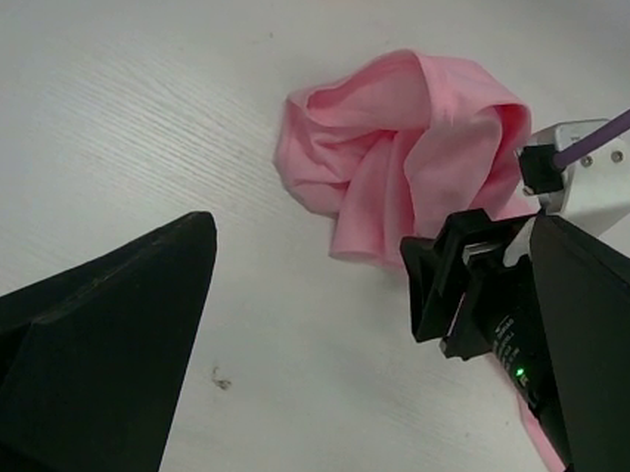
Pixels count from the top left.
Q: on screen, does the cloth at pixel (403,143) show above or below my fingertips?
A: above
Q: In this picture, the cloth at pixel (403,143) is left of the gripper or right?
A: right
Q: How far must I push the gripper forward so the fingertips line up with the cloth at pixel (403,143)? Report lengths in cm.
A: 18.9
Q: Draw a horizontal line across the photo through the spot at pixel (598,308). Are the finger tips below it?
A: no
